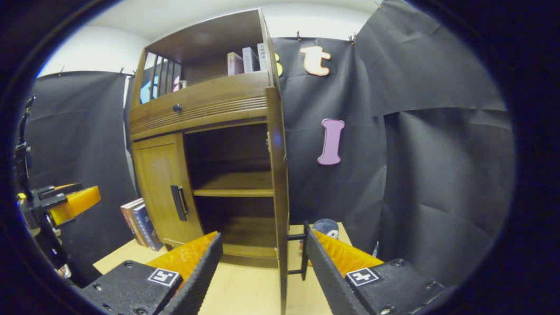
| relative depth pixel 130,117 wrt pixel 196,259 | 0.370 meters. |
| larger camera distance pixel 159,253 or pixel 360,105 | Pixel 360,105. |
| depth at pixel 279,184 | 0.158 meters. |
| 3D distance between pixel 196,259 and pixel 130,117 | 0.712 meters. |
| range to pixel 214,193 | 0.476 meters. |
